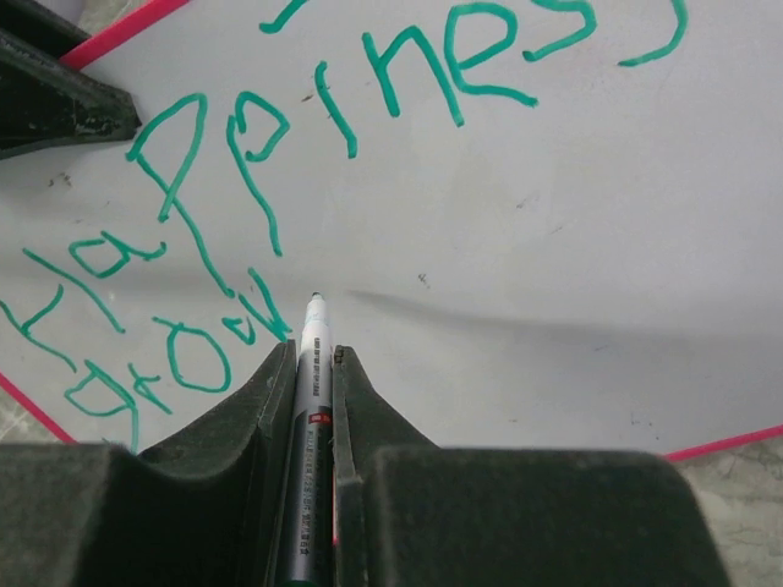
closest to end effector among the marker and the whiteboard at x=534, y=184	marker
the short green stroke at x=667, y=49 L/R of the jaws	right
the short green stroke at x=667, y=49 forward separation from fingertips along the gripper's axis (millimetres)	75
